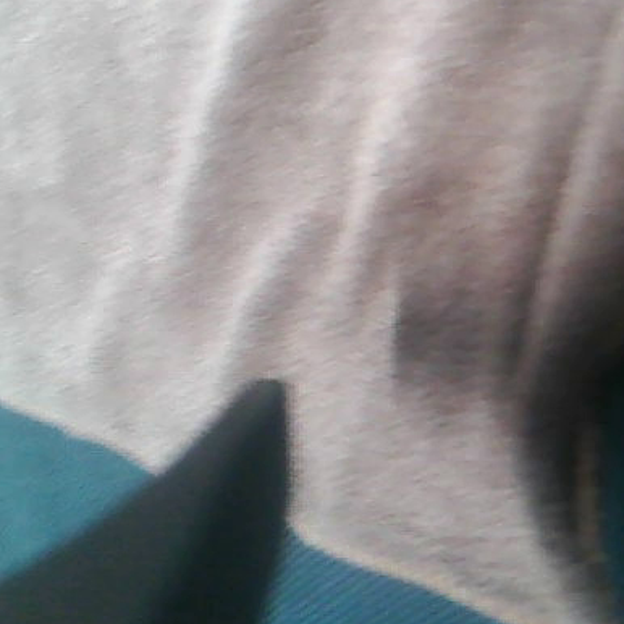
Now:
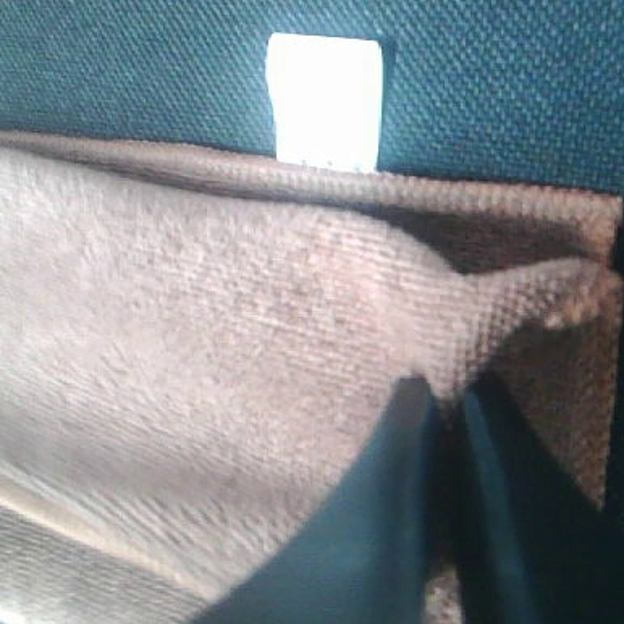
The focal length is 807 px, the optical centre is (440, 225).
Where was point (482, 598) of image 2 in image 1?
on the gripper
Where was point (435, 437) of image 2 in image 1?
on the gripper
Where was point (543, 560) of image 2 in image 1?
on the gripper
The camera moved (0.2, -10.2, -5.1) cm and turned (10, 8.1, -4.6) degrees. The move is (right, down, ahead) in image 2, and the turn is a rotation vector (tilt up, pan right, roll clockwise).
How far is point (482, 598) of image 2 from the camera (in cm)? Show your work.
Match in image 1: it moves with the camera, so can't triangulate
Depth by eye ≈ 8.5 cm
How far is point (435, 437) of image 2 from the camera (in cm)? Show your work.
Match in image 1: it moves with the camera, so can't triangulate
Depth by eye ≈ 10.1 cm
